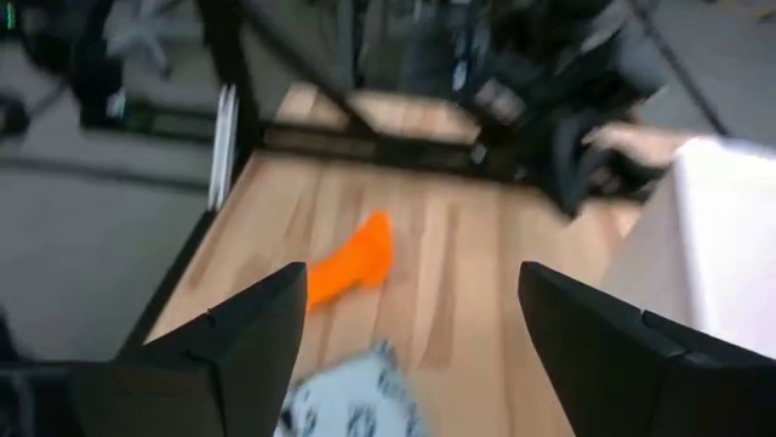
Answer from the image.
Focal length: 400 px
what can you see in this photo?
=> a wooden tabletop with a bright orange object, a pale patterned item, a white boxy object, dark metal bars and two gripper fingers.
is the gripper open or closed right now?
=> it's open
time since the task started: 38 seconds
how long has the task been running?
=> 38 seconds
How far do I shift left or right to line up with the spot near (352, 407)?
=> Left: 4.1 cm.
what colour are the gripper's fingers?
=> black
